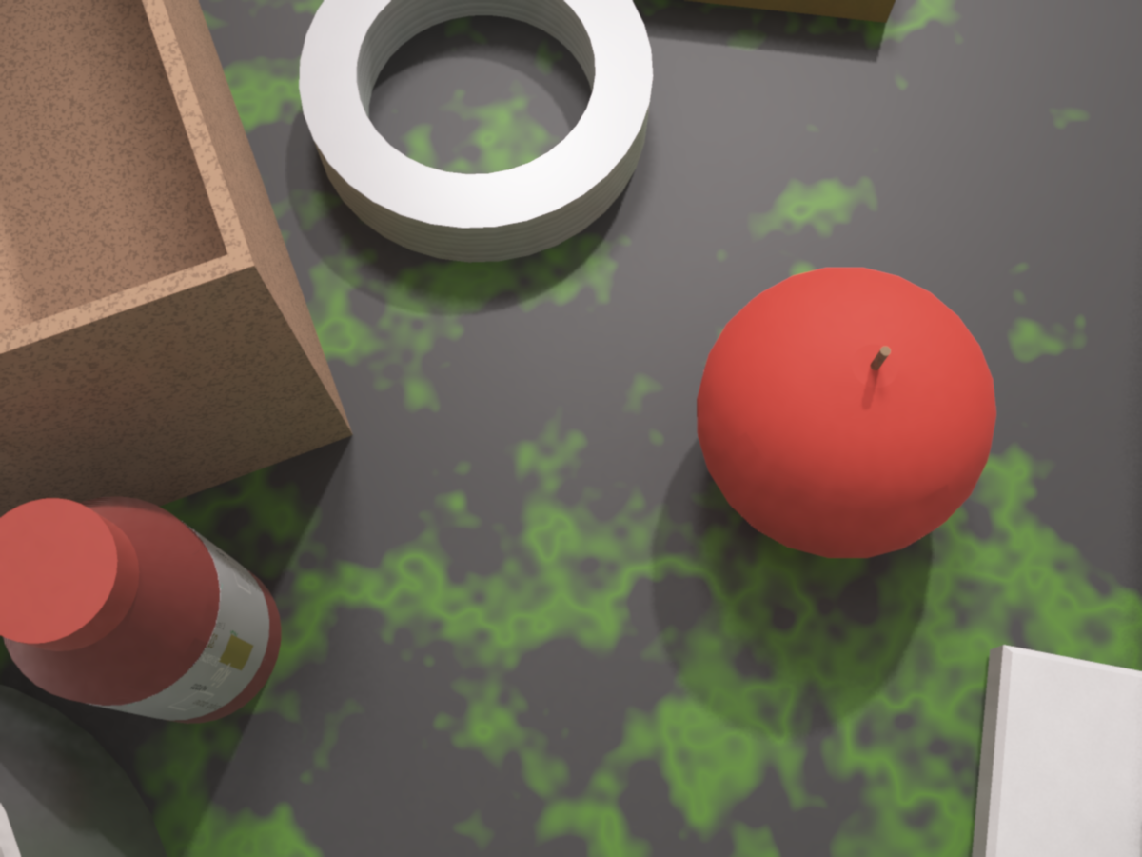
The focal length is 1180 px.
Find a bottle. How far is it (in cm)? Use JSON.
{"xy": [132, 610], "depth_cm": 25.5}
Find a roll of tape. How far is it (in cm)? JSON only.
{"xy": [477, 202], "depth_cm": 36.1}
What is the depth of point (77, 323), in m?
0.245
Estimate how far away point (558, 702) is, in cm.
33.9
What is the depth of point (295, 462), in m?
0.361
